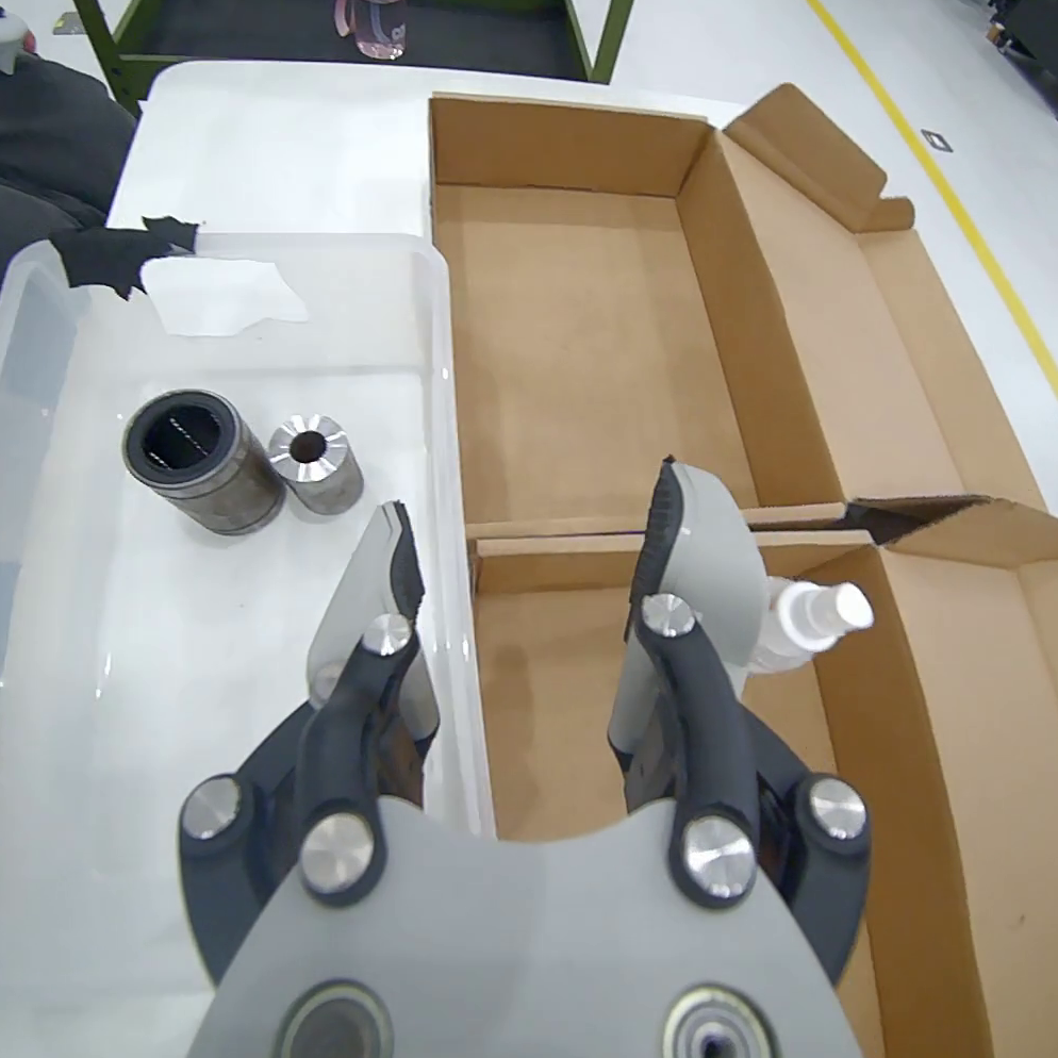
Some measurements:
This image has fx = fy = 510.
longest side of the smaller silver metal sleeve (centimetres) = 5.8
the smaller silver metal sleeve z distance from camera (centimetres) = 25.4
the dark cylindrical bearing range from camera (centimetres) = 22.5
